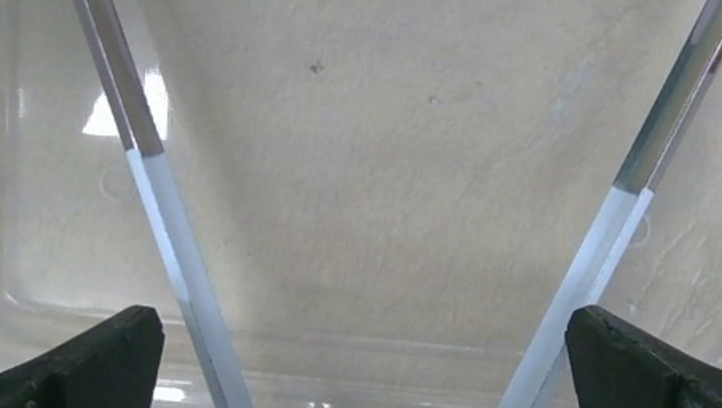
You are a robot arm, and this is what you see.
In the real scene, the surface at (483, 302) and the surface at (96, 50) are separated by 0.127 metres, point to point.
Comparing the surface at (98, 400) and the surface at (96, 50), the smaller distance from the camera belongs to the surface at (98, 400).
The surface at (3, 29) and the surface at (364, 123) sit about 0.101 metres from each other.
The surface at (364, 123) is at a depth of 0.189 metres.
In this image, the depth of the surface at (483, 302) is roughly 0.192 metres.
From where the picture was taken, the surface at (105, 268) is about 0.195 metres away.
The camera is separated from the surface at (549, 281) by 0.190 metres.
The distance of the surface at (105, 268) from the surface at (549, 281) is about 0.125 metres.
